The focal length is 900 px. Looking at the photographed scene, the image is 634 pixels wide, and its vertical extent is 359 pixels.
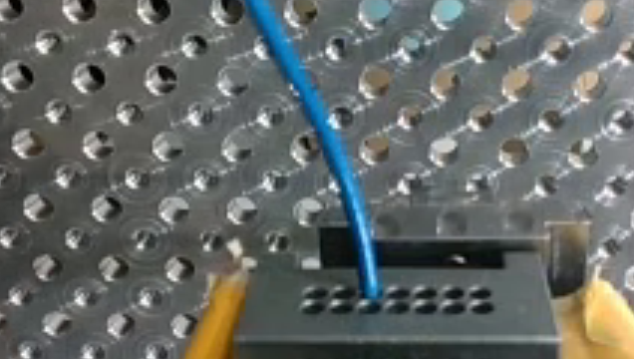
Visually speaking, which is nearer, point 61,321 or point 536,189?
point 536,189

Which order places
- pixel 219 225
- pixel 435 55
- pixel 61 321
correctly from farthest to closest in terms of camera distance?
pixel 61 321
pixel 219 225
pixel 435 55

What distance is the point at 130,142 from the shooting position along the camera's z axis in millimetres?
267

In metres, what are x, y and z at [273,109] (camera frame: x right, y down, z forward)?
(-0.012, -0.020, 0.260)

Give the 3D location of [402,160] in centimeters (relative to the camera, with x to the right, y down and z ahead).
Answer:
(2.5, -0.6, 26.0)

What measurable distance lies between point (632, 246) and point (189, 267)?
0.447ft

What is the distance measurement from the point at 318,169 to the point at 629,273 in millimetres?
100

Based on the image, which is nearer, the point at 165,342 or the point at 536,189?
the point at 536,189

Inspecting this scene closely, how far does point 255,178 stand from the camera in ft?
0.88

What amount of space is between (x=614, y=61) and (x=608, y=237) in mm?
55

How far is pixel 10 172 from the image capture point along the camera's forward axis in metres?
0.28

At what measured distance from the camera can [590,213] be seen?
0.26 metres

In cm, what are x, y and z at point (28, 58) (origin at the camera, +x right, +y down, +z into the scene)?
(-8.0, -3.4, 26.1)

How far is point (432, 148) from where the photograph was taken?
10.22 inches

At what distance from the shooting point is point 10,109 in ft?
0.88

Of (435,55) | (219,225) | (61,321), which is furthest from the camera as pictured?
(61,321)

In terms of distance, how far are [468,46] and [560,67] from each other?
2.7cm

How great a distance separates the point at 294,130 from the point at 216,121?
0.02 m

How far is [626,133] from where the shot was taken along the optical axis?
0.25 metres

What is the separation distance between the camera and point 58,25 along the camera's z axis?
25.6 cm

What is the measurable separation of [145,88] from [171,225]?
43 mm

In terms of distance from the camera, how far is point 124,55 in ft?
0.85

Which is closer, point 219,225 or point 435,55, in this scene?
point 435,55
